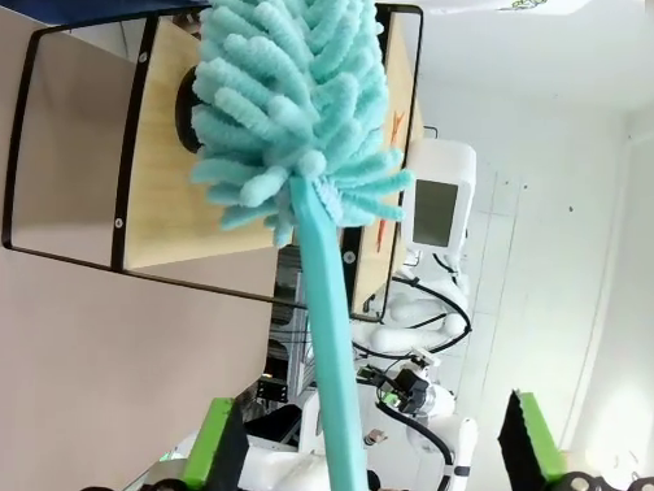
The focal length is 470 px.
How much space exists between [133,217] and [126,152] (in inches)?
1.98

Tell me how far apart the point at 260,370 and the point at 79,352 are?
68.4cm

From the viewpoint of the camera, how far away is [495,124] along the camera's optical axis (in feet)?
11.550

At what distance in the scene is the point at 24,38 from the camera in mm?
352

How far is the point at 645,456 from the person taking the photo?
2103mm

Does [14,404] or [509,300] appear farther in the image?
[509,300]

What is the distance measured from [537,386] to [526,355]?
30.6 cm

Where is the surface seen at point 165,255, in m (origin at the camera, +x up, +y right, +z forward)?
(-0.008, -0.141, 0.395)

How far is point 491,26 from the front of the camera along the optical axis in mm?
2448

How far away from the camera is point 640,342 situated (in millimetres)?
2562

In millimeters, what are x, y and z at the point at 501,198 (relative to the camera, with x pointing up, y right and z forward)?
(388, 1388, 3569)

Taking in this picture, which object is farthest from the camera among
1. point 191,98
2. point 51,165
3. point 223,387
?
point 223,387

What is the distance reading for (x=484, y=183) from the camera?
3597mm

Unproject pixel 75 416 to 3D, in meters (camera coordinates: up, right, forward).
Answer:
(-0.208, -0.316, 0.502)

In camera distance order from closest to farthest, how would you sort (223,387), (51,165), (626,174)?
1. (51,165)
2. (223,387)
3. (626,174)

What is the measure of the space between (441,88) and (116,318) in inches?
139.43

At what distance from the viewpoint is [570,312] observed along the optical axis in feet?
11.309

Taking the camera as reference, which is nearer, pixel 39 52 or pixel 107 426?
pixel 39 52

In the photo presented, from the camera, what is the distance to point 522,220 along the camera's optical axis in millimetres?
3529

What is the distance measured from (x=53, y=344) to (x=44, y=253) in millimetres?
117

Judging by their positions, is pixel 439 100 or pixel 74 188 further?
pixel 439 100

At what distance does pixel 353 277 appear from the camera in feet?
0.971

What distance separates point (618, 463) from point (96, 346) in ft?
10.458
